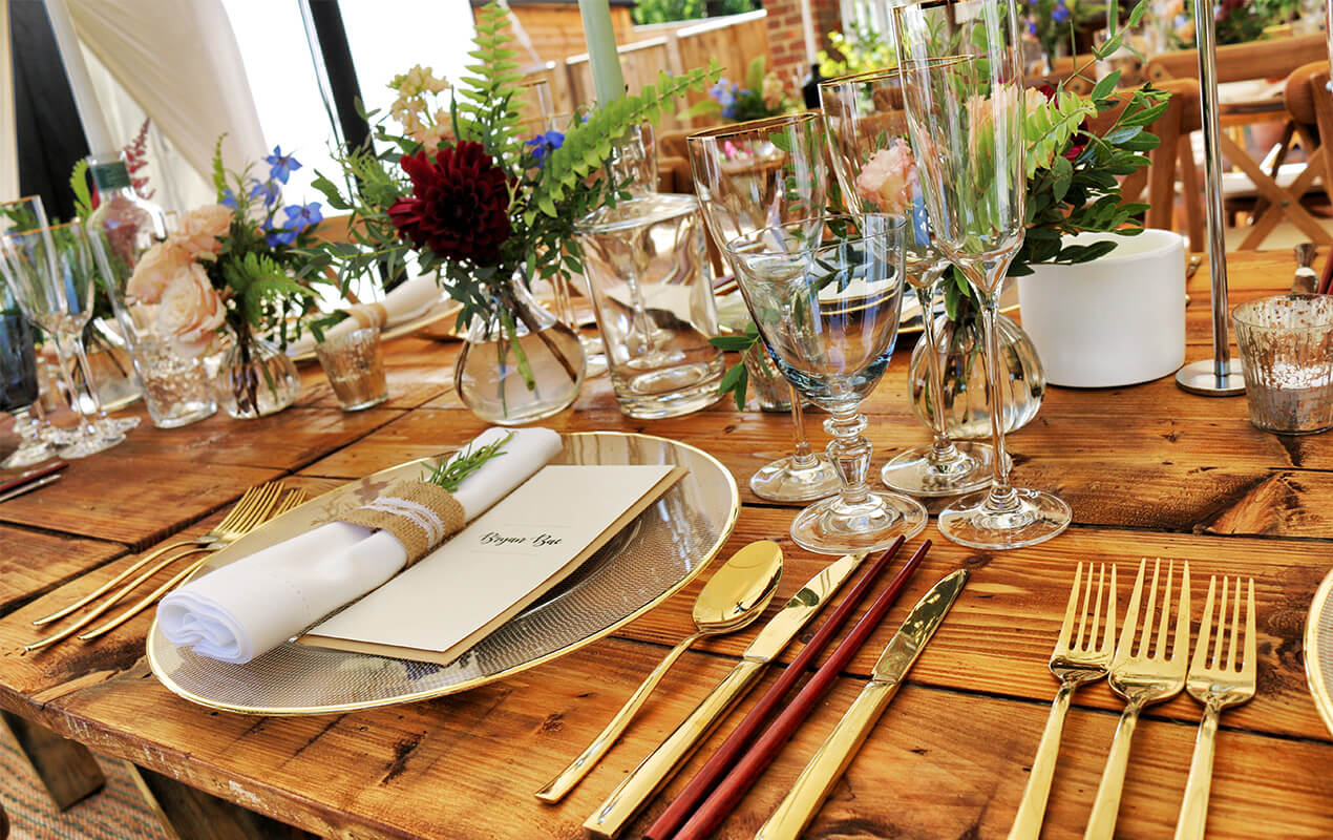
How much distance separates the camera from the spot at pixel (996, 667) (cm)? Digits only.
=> 56.4
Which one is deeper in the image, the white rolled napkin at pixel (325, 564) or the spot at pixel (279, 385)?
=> spot at pixel (279, 385)
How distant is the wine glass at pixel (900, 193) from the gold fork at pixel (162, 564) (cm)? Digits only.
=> 49.0
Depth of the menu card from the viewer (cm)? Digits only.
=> 68.3
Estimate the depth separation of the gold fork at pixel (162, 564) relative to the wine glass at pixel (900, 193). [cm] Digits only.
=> 15.3
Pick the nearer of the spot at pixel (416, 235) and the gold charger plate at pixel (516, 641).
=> gold charger plate at pixel (516, 641)
